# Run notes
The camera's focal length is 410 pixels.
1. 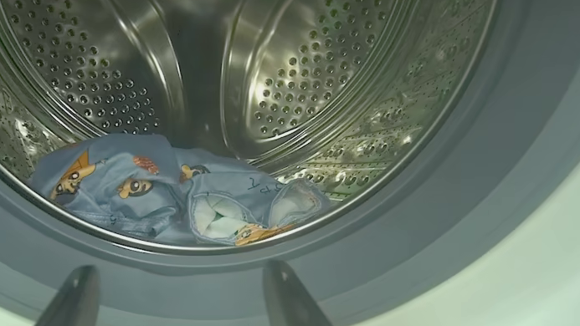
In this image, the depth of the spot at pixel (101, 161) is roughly 29.7 cm.
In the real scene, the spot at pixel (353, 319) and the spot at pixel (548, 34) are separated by 15.4 cm, point to point.
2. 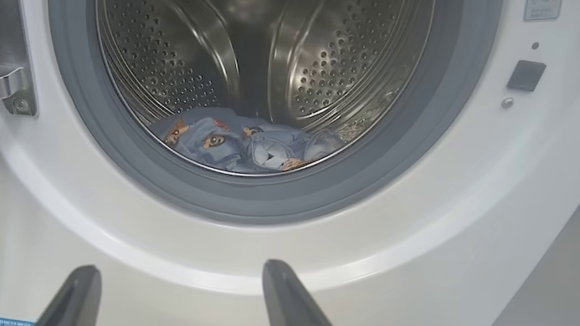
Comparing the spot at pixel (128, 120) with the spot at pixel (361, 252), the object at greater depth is the spot at pixel (361, 252).
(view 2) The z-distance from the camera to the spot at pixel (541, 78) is 35.8 cm.
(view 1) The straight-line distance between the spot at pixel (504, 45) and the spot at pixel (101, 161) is 25.8 cm.
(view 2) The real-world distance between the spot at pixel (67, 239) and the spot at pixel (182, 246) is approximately 11.2 cm.
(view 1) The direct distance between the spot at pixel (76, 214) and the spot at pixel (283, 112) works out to 32.3 cm.
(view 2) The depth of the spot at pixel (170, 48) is 60.3 cm.
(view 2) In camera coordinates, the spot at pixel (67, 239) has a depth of 34.7 cm.
